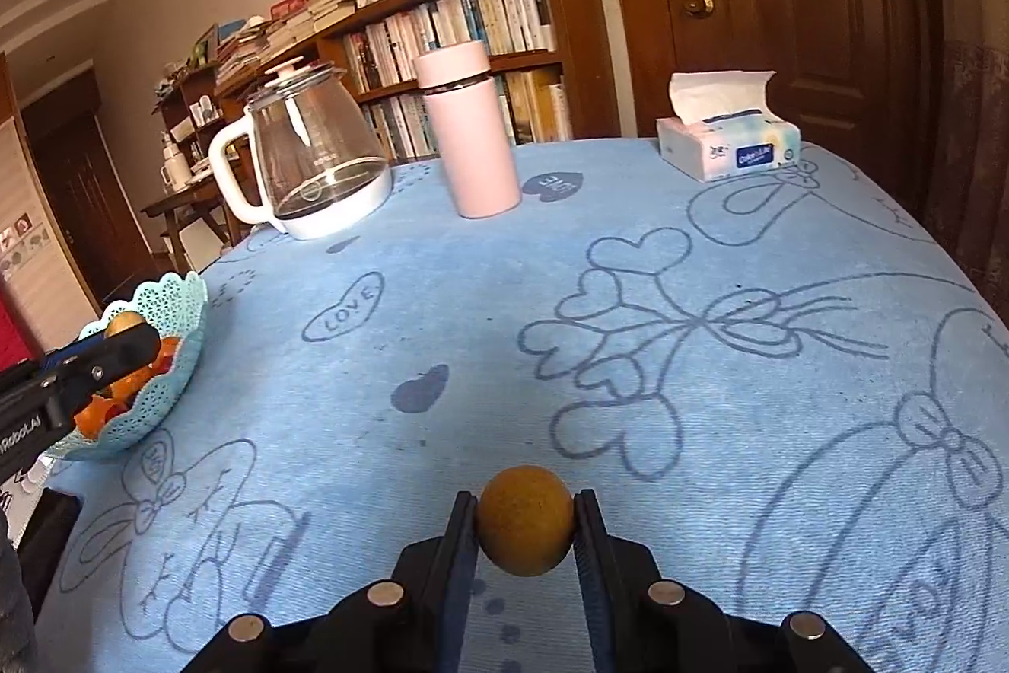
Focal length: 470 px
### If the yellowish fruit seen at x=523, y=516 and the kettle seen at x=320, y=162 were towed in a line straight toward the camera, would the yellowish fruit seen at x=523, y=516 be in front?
Yes

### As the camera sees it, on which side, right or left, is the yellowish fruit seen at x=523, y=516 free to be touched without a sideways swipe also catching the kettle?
Right

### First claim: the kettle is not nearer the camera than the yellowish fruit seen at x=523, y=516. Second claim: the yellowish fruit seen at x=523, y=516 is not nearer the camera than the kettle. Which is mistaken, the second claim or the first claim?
The second claim

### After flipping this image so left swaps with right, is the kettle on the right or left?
Right

